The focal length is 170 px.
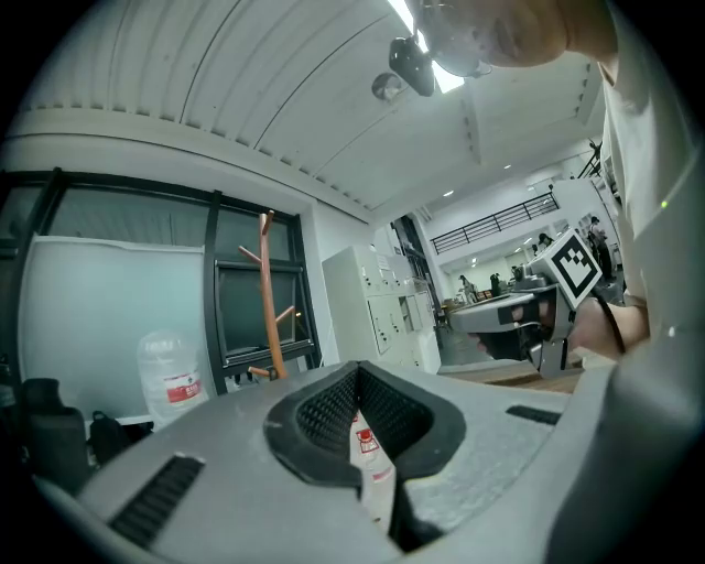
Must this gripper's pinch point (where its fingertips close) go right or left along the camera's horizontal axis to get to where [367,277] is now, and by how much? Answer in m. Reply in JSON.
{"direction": "right", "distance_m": 0.104}

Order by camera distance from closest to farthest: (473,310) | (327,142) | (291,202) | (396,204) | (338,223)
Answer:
(473,310) → (327,142) → (291,202) → (338,223) → (396,204)

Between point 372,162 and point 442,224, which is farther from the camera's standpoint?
point 442,224

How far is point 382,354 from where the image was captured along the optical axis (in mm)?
1233

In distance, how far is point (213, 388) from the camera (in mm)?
834

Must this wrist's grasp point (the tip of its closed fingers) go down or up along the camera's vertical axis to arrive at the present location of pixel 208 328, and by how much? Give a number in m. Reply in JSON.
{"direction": "down", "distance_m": 0.293}

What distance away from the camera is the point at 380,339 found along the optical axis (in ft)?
4.144

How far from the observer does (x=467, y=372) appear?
1753mm

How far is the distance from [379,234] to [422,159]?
1585 millimetres

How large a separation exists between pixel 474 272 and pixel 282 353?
862.7 centimetres

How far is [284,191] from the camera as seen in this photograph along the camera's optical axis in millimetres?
1537

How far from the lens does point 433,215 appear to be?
7.117m

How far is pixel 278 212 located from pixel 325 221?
0.578 m

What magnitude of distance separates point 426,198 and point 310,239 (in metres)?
1.815

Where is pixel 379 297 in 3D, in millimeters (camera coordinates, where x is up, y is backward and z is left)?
(-158, -1448, -224)

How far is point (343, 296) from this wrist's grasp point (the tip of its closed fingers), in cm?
132.9

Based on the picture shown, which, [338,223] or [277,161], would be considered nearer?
[277,161]

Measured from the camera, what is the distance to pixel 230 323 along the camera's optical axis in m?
1.249

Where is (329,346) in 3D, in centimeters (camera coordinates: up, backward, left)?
(-63.5, -151.3, 23.0)

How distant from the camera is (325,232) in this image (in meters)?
1.842

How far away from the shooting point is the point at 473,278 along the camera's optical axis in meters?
7.031

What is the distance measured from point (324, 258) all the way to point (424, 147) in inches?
70.78

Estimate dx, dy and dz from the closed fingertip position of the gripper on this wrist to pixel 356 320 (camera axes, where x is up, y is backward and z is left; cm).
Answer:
(-27.3, -122.2, -1.1)

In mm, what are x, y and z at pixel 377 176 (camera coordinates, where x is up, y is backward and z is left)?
(1396, -2021, -313)

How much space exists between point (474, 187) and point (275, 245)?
7628 millimetres

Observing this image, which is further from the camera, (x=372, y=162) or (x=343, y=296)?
(x=372, y=162)

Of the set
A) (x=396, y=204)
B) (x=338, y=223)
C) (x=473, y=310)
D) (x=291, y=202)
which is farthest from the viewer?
(x=396, y=204)
